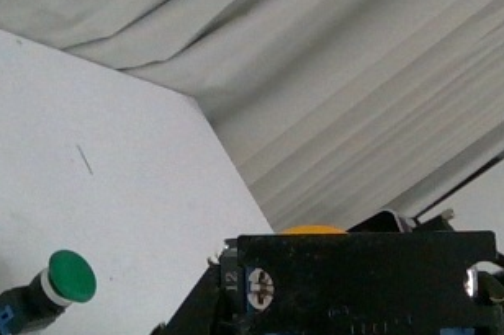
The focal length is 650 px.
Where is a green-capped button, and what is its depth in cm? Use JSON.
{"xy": [74, 280], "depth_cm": 42.5}
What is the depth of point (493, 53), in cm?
142.3
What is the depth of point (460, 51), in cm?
133.4
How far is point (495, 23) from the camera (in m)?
1.324
